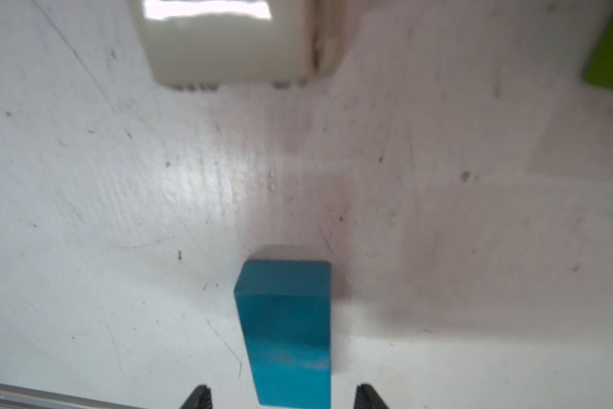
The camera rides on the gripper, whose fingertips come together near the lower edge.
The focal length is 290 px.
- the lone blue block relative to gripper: 2 millimeters to the left / 20 millimeters up / 8 millimeters forward.
